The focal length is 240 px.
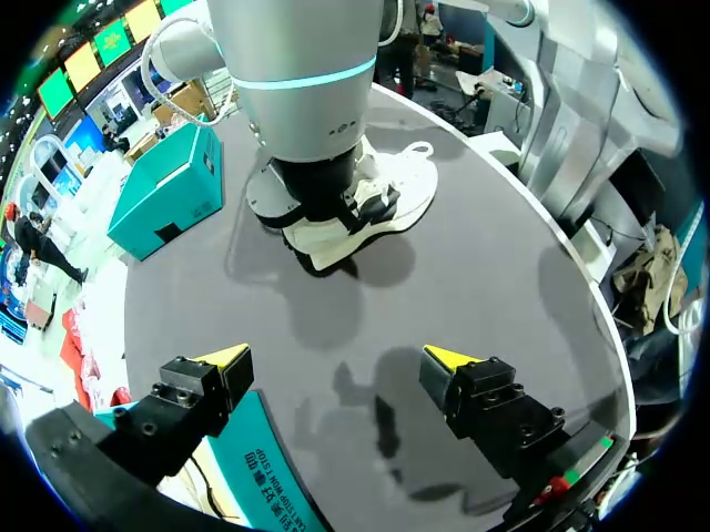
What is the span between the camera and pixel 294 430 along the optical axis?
25.9 cm

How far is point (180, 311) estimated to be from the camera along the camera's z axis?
36.9 cm

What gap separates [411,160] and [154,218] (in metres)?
0.554

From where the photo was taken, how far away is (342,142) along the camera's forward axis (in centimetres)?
15.5

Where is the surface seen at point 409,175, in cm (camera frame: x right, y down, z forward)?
(10.6, -14.6, 36.1)

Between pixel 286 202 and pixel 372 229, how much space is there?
6.81 inches

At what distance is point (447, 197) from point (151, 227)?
65.1cm

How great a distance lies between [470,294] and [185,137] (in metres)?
0.886

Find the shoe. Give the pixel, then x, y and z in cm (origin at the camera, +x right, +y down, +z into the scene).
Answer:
(394, 194), at (7.4, -10.6, 34.3)

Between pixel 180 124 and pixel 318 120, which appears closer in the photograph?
pixel 318 120

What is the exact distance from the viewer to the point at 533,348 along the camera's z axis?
10.13 inches

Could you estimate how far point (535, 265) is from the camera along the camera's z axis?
1.041 feet

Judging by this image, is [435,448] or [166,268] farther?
[166,268]

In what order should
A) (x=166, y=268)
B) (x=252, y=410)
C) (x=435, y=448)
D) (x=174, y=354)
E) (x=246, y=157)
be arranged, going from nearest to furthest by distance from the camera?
(x=435, y=448) → (x=252, y=410) → (x=174, y=354) → (x=166, y=268) → (x=246, y=157)

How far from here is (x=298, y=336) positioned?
1.067ft

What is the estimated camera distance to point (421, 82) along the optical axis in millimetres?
2342

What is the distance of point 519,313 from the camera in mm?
288

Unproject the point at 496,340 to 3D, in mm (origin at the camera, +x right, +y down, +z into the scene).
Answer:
(219, 113, 277)
